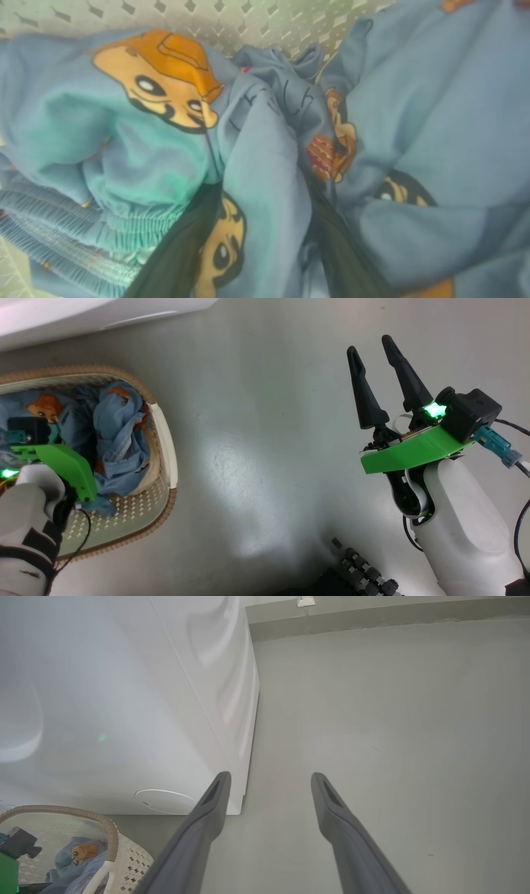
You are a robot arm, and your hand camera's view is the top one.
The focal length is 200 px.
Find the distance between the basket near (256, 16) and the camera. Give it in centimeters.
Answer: 12.3 centimeters
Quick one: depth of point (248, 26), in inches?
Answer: 5.1 inches
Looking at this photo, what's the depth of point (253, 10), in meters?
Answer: 0.118 meters
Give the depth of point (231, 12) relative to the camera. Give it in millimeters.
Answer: 117 millimeters
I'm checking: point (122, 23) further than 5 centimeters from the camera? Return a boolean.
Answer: True
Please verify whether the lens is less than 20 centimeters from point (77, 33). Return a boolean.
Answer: True
